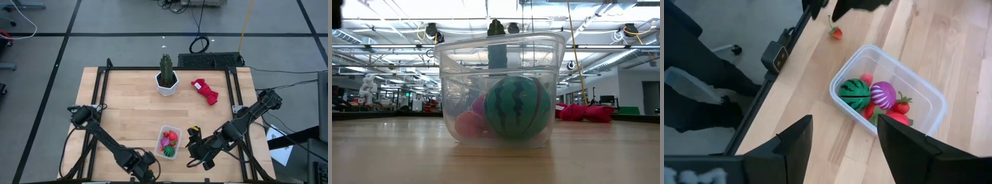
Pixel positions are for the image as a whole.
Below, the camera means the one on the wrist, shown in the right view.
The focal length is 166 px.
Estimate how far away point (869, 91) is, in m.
0.291
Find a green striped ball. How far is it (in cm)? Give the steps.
Position in the image: (853, 92)
Edges: (844, 82), (867, 104)
Size in the image = √((867 - 844)² + (104 - 82)²) = 32 px
Actual size ≈ 5.5 cm
Depth = focal length × actual size / size in the image = 166 × 5.5 / 32 = 28.5 cm
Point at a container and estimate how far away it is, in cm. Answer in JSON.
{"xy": [915, 92], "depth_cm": 29.4}
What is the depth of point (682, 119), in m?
0.644
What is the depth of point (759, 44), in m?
1.203
